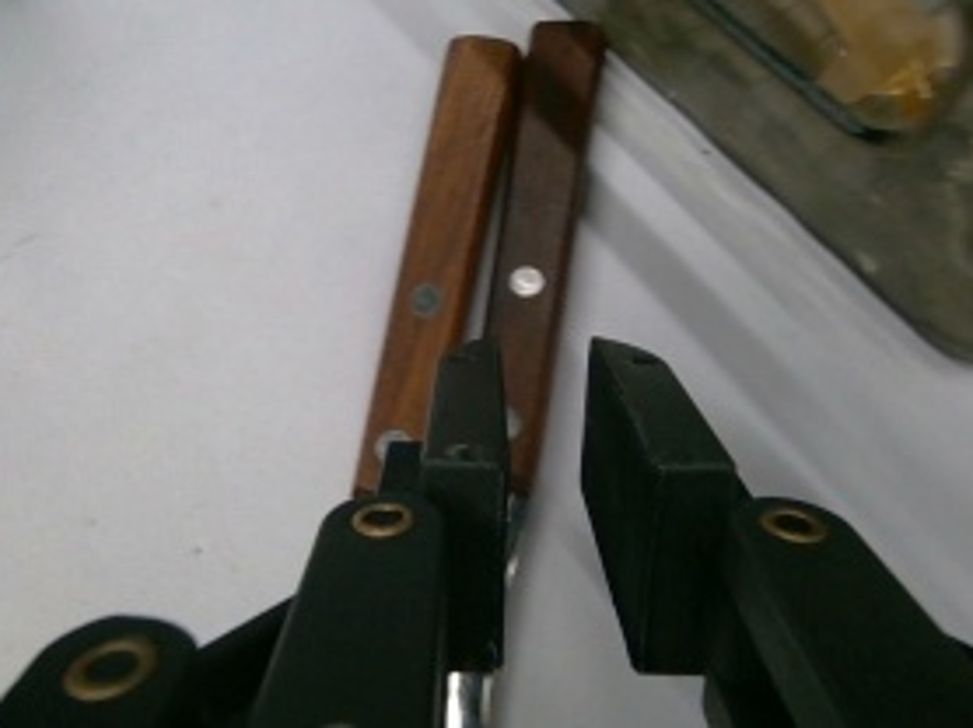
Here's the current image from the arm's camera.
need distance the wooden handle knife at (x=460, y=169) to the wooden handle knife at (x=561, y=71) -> 2.9 centimetres.
